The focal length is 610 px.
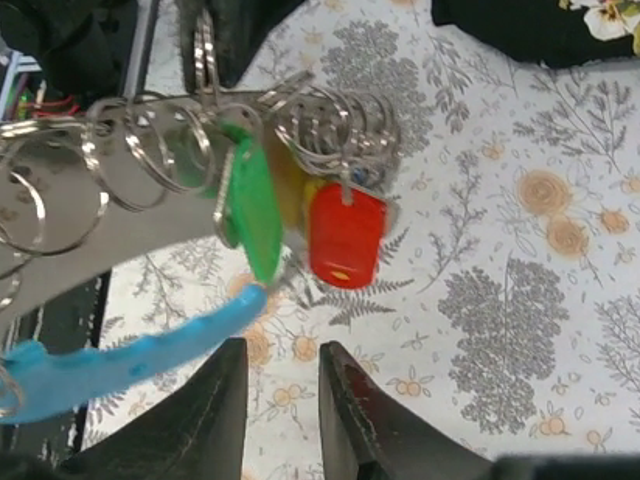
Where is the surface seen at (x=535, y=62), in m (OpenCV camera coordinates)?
(0.183, -0.151, 0.541)

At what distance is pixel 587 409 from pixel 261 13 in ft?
1.201

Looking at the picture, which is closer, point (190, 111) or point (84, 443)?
point (190, 111)

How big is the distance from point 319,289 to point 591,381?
0.198 metres

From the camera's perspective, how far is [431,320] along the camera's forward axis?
0.441 m

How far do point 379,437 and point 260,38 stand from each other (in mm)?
99

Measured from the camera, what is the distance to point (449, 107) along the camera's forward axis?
0.526 m

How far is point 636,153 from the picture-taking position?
19.59 inches

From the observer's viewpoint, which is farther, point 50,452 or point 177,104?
point 50,452

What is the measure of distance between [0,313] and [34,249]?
0.057 ft

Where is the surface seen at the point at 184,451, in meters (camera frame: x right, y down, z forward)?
(-0.018, 0.028, 0.078)

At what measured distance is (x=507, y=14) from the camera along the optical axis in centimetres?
53.7

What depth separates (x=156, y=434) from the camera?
85 millimetres

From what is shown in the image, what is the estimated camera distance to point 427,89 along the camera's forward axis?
1.756 feet

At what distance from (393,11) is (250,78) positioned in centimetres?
14.8

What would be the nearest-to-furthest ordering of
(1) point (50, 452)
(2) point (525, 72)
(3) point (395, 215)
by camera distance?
(1) point (50, 452)
(3) point (395, 215)
(2) point (525, 72)

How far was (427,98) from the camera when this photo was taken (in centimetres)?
53.1

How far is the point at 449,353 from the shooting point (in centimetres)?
42.9

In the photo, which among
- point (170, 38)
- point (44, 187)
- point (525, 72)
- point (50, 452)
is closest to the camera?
point (44, 187)

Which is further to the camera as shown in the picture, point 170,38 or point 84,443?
point 170,38

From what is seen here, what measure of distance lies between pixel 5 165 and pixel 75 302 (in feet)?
1.208

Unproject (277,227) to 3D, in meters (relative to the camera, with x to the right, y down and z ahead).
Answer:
(-0.010, -0.003, 0.147)

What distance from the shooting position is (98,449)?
0.259ft
